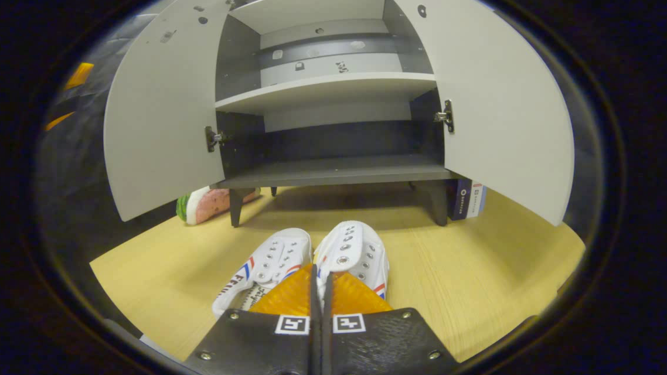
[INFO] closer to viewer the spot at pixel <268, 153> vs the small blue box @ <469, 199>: small blue box @ <469, 199>
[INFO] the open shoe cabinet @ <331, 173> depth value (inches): 14.3
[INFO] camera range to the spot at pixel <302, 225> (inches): 16.8
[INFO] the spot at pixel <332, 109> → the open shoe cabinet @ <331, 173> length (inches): 11.3
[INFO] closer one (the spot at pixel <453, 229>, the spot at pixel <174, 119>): spot at pixel <174, 119>
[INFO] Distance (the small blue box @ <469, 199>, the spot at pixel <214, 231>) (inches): 25.1
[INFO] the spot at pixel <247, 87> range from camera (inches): 17.8
